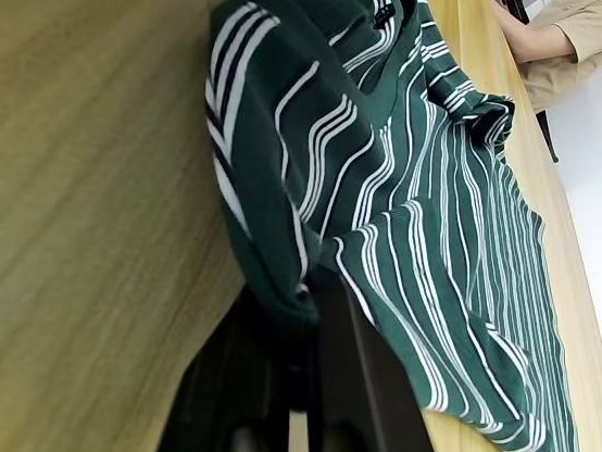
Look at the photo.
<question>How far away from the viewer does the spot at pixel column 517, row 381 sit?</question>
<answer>It's about 8.5 inches away.</answer>
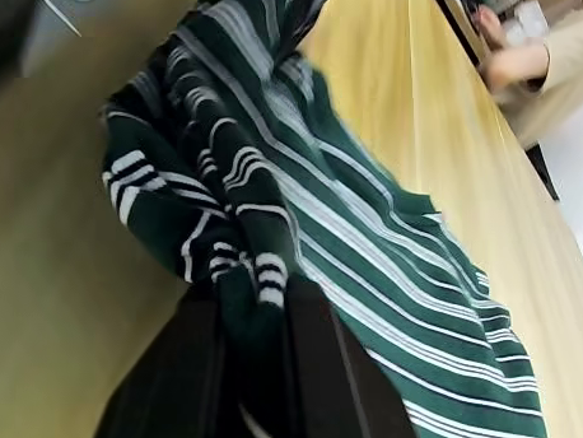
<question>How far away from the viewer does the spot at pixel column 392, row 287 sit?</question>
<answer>It's about 8.8 inches away.</answer>
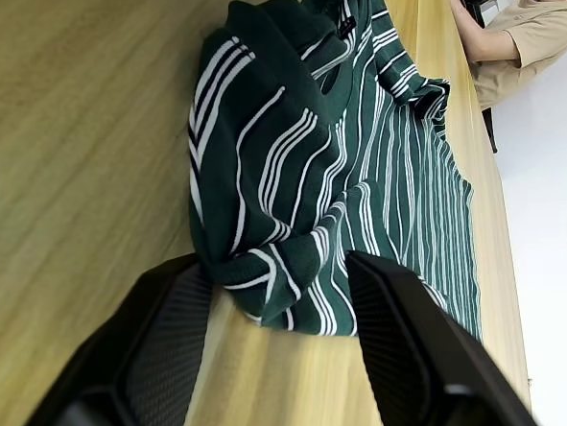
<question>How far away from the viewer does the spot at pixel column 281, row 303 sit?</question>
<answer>It's about 4.2 inches away.</answer>
